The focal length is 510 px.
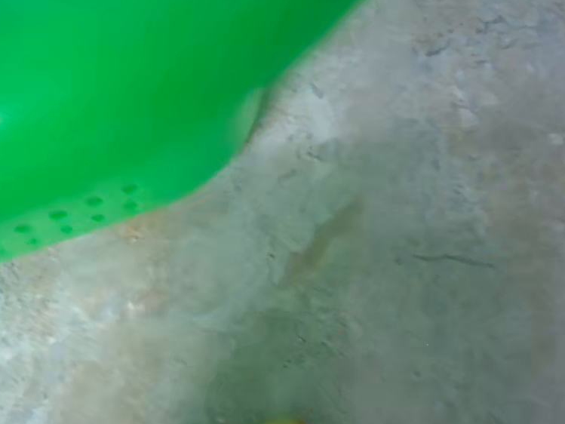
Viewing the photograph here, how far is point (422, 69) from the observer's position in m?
0.14

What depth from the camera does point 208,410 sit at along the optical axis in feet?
0.39

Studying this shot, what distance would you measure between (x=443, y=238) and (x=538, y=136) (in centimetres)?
3.6

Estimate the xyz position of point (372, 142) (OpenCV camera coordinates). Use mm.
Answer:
(24, -16, 139)

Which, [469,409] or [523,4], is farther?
[523,4]

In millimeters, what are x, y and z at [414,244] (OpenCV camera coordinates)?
(34, 8, 131)

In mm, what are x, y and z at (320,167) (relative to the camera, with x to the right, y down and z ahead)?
(10, -10, 137)

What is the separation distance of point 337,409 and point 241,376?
25mm

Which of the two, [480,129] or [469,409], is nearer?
[469,409]

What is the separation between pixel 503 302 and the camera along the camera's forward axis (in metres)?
0.13

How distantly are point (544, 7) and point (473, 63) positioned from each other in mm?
25

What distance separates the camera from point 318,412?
118 mm

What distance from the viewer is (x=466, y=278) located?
0.13 metres

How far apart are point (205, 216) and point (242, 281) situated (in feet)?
0.06

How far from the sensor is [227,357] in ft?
0.40

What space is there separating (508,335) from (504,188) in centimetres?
3.5

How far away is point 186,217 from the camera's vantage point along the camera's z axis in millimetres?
134

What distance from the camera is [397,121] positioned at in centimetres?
14.1

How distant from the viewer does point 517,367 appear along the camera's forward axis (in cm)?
12.0

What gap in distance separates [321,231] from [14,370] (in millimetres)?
85

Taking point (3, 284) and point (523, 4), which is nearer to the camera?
point (3, 284)
